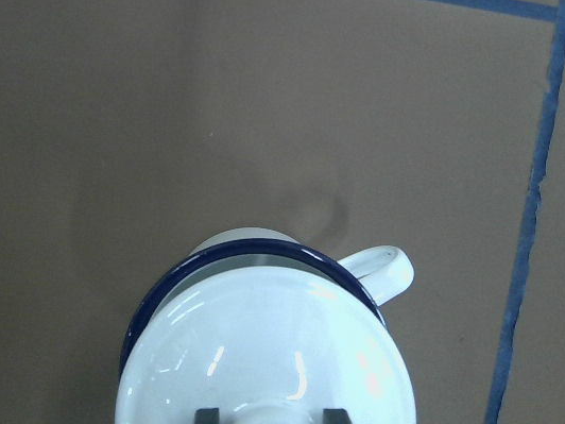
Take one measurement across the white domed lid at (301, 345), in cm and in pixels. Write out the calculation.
Actual span ≈ 8.2 cm
Edge pixels: (135, 345), (394, 345)
Apparent span = 394 - 135 = 259 px
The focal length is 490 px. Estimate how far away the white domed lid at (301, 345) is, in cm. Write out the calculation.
Depth = focal length · actual span / apparent span = 490 · 8.2 / 259 = 15.5 cm
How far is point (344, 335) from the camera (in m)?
0.15
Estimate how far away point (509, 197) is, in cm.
29.2
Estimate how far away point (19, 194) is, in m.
0.30
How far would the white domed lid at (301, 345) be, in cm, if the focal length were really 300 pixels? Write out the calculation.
Depth = focal length · actual span / apparent span = 300 · 8.2 / 259 = 9.5 cm
